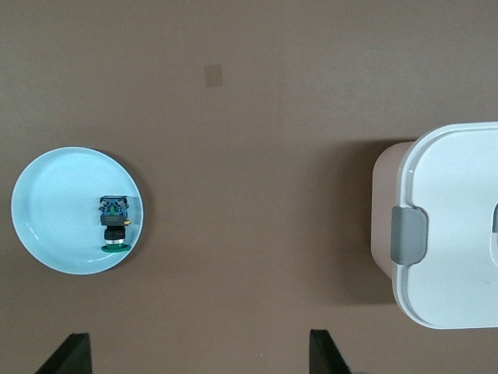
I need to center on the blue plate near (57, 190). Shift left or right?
left
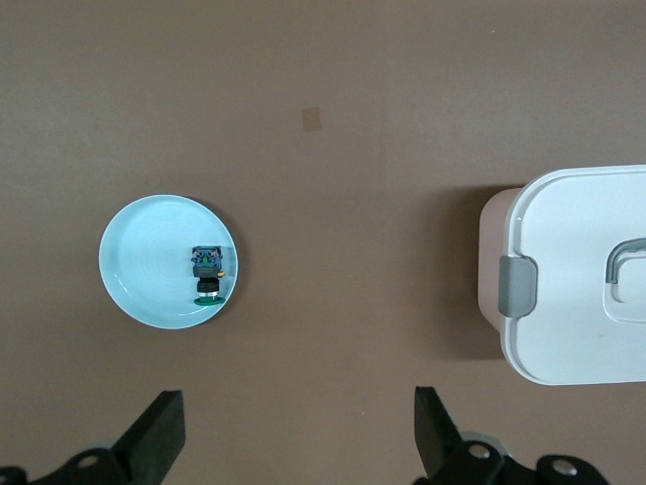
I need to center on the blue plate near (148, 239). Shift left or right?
left
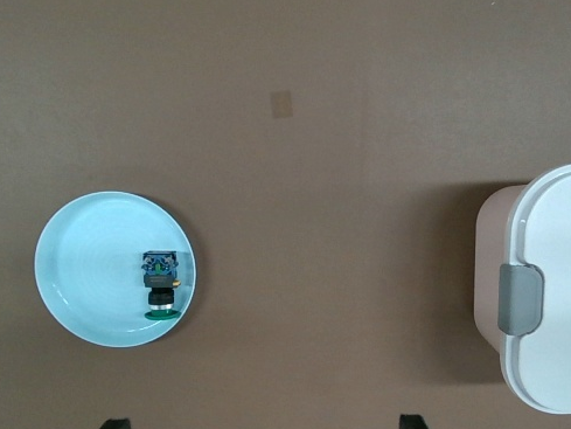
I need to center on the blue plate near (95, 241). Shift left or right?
left
